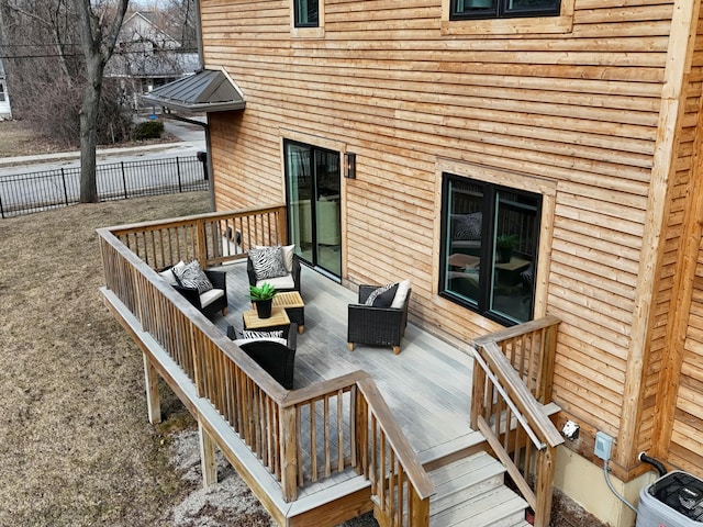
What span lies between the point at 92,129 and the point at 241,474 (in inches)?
662

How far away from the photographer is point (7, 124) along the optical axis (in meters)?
40.1

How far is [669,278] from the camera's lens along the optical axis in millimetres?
5145

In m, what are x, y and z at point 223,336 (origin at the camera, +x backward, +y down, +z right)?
(-5.68, 0.62, -1.09)

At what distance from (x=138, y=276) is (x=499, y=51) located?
4596mm

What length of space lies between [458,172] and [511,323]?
1601mm

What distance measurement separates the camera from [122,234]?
9109 millimetres

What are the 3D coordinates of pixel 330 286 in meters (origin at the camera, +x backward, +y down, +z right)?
(-9.43, 0.32, -0.30)

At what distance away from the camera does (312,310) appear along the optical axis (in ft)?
28.2

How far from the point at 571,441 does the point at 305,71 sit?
5.94 m

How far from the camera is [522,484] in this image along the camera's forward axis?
18.1ft

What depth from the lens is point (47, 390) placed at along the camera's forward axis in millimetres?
8852

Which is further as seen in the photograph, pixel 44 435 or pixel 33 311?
pixel 33 311

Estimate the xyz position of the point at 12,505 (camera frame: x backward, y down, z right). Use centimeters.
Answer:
(-673, 245, -343)

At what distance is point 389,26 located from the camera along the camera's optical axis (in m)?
7.42

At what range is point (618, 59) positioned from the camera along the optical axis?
16.4 feet

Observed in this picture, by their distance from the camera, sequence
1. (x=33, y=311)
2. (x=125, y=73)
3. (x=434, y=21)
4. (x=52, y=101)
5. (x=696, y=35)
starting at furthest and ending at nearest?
(x=125, y=73), (x=52, y=101), (x=33, y=311), (x=434, y=21), (x=696, y=35)

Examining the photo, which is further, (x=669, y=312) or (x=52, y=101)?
(x=52, y=101)

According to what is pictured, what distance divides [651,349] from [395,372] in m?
2.52

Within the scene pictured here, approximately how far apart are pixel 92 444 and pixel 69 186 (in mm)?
17959

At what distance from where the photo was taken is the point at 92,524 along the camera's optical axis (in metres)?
6.43

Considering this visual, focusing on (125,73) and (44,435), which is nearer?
(44,435)

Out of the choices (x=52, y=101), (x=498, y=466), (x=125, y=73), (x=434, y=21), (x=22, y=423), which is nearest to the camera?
(x=498, y=466)
